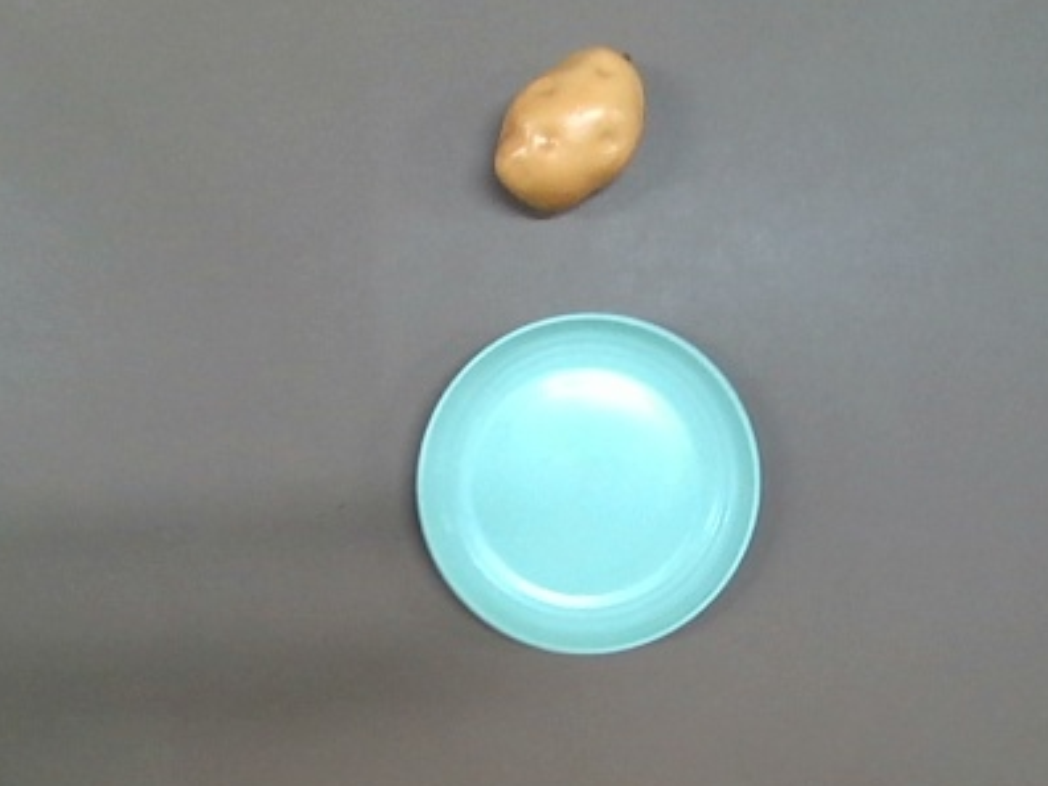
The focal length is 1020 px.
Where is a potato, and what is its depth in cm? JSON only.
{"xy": [570, 131], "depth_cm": 52.8}
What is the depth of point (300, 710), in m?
0.630
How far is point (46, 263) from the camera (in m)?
0.586
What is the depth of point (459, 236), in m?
0.587
